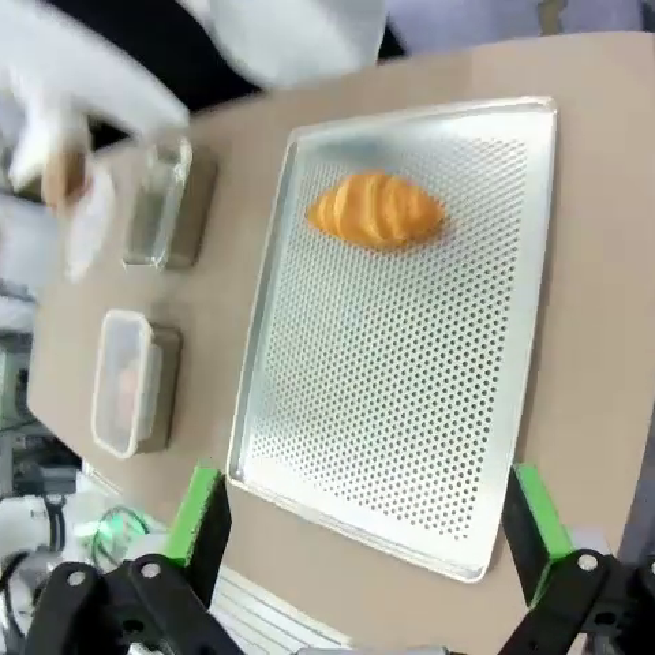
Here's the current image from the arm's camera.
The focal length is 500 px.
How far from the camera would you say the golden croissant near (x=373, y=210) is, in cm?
41.7 cm
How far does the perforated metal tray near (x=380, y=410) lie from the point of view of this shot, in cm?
43.8 cm
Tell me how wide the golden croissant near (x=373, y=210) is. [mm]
68 mm
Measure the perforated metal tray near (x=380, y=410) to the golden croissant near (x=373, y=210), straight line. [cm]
17.5 cm
